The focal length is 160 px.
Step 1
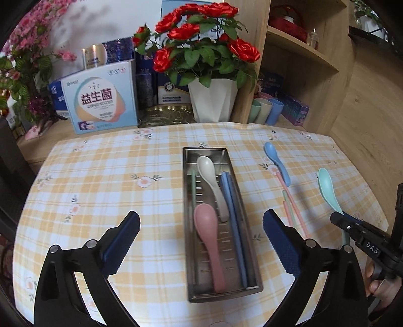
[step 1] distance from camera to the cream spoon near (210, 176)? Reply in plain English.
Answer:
It's roughly 31 cm from the lens.
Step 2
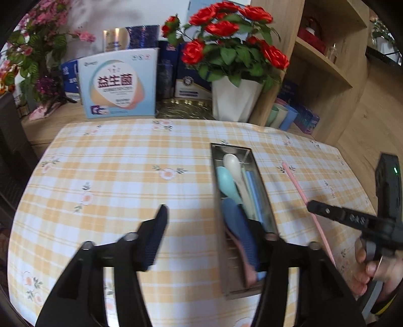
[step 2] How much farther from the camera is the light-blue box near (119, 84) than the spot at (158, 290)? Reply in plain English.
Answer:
It's 24 cm farther away.
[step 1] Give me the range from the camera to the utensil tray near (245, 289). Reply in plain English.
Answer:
Estimated at 15 cm.
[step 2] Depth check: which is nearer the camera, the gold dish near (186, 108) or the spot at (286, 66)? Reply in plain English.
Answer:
That would be the spot at (286, 66).
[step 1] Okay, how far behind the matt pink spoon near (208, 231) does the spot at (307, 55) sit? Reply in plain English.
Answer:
My estimate is 18 cm.
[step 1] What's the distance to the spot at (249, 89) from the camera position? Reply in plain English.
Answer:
About 40 cm from the camera.
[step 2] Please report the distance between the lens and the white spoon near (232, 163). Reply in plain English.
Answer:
The camera is 32 cm from the white spoon near (232, 163).
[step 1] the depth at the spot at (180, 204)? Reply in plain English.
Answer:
The depth is 28 cm.
